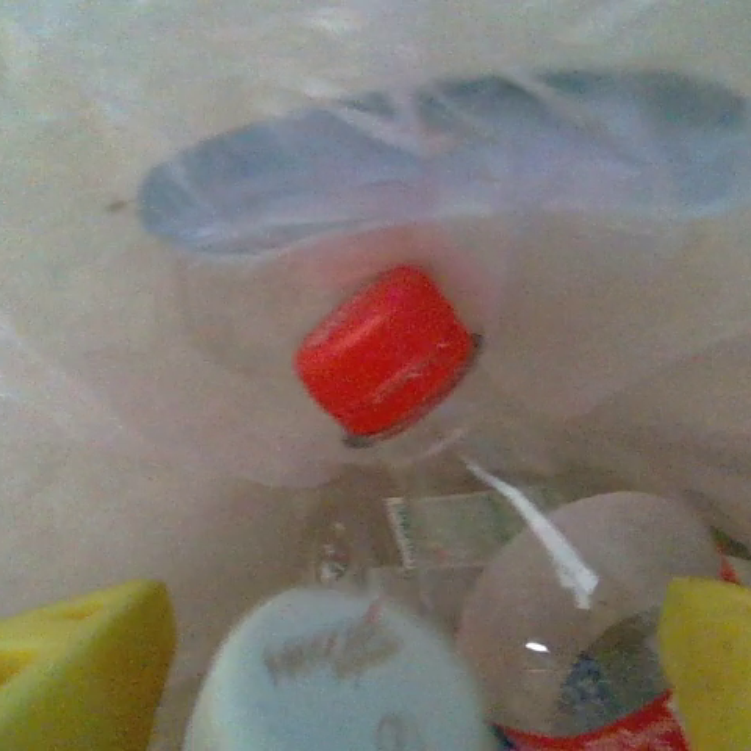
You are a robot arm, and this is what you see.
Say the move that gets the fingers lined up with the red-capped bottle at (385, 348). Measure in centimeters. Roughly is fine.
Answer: Left 0 centimetres, then up 3 centimetres
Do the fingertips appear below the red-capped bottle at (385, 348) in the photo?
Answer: Yes
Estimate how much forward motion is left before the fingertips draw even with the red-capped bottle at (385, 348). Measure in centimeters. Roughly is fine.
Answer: 3 centimetres
